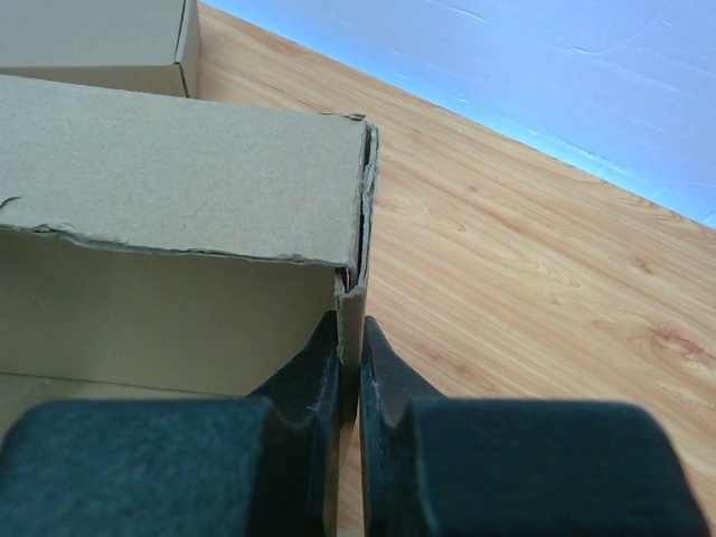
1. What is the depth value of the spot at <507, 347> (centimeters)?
Approx. 29.0 centimeters
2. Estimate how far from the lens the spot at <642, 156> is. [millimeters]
Approx. 399 millimeters
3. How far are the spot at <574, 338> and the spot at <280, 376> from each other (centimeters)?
Approx. 26.8 centimeters
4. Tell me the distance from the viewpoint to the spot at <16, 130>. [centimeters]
Approx. 10.6 centimeters
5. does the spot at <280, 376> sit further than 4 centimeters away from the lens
Yes
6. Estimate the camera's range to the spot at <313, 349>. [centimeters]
Approx. 10.9 centimeters
